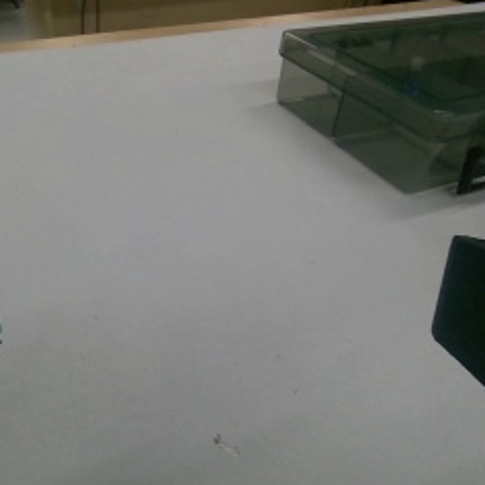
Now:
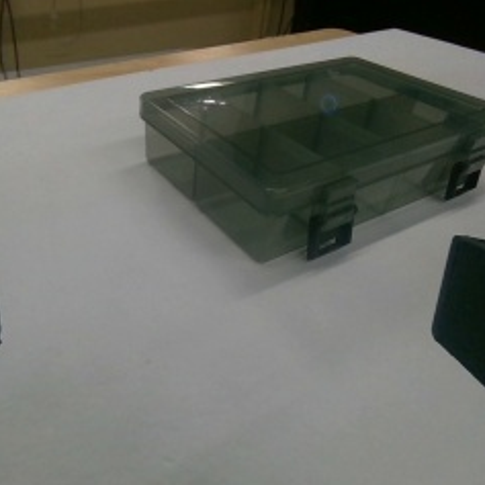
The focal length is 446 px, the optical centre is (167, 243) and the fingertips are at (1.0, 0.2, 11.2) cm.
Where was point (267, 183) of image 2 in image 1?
[434, 107]
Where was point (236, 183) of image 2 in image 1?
[395, 110]
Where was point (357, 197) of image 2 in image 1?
out of view
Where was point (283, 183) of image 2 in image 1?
[450, 108]
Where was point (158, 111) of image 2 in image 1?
[304, 46]
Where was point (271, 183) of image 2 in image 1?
[438, 108]
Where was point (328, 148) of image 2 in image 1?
[484, 86]
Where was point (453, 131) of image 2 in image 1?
out of view
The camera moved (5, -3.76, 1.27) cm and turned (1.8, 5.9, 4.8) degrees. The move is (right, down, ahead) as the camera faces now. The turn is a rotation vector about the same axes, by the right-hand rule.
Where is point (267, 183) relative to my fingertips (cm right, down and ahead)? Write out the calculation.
In image 1: (434, 107)
Lens distortion: small
With the camera's turn undone = (434, 107) rotated by (-1.8, -5.9, -4.8) degrees = (362, 110)
Disparity in x = 362 - 267 = 95 px
Pixels from centre = 362 - 167 = 195 px
Depth = (focal length * move right - pixels from centre * move ahead) / disparity = (446 * 5 - 195 * 1.27) / 95 = (2230 - 247.65) / 95 = 1982.35 / 95 = 20.9 cm
Right of the camera = (x - centre x) * depth / focal length = (267 - 167) * 20.9 / 446 = 4.7 cm
Down from the camera = (y - centre y) * depth / focal length = (183 - 243) * 20.9 / 446 = -2.8 cm
Offset = (right, down, depth) - fingertips = (4.7, -2.8, 20.9) - (1.0, 0.2, 11.2) = (3.7, -3.0, 9.7) cm
Is that point where the fingertips would close? no
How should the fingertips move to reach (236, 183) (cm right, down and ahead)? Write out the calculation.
In image 1: (395, 110)
Lens distortion: small
With the camera's turn undone = (395, 110) rotated by (-1.8, -5.9, -4.8) degrees = (328, 115)
Disparity in x = 328 - 236 = 92 px
Pixels from centre = 328 - 167 = 161 px
Depth = (focal length * move right - pixels from centre * move ahead) / disparity = (446 * 5 - 161 * 1.27) / 92 = (2230 - 204.47) / 92 = 2025.53 / 92 = 22.0 cm
Right of the camera = (x - centre x) * depth / focal length = (236 - 167) * 22.0 / 446 = 3.4 cm
Down from the camera = (y - centre y) * depth / focal length = (183 - 243) * 22.0 / 446 = -3.0 cm
Offset = (right, down, depth) - fingertips = (3.4, -3.0, 22.0) - (1.0, 0.2, 11.2) = (2.4, -3.2, 10.8) cm
Is that point where the fingertips would close? no
